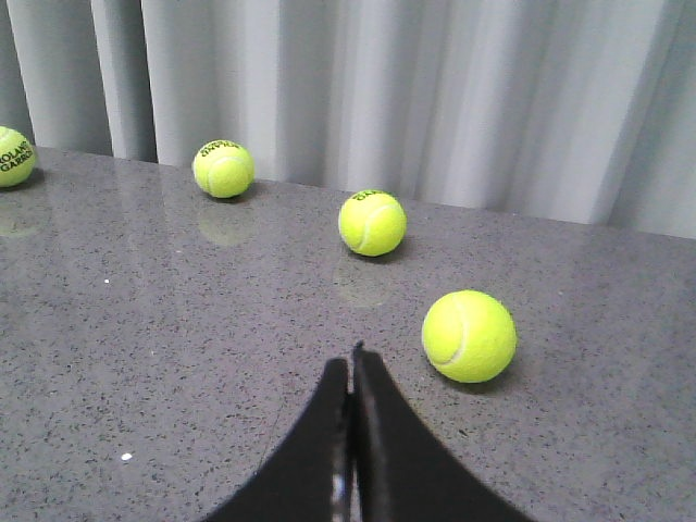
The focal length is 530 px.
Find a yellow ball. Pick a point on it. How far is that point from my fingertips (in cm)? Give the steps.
Where the fingertips would meet: at (358, 395), depth: about 11.7 cm
Yellow ball: at (470, 337), depth: about 36.8 cm
Forward = object depth - fingertip depth = 36.8 - 11.7 = 25.1 cm
Right of the fingertips: about 8.3 cm
Down from the fingertips: about 2.9 cm
Distance = sqrt(forward^2 + right^2 + down^2) = sqrt(25.1^2 + 8.3^2 + 2.9^2) = 26.6 cm
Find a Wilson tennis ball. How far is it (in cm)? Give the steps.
Pixel: (223, 165)
Edge pixels: (193, 169), (253, 169)
Apparent span = 253 - 193 = 60 px
Real span: about 6.8 cm
Distance from the camera = focal length * real span / apparent span = 530 * 6.8 / 60 = 60.1 cm
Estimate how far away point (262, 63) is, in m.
0.63
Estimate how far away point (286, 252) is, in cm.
54.3
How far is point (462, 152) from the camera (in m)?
0.65
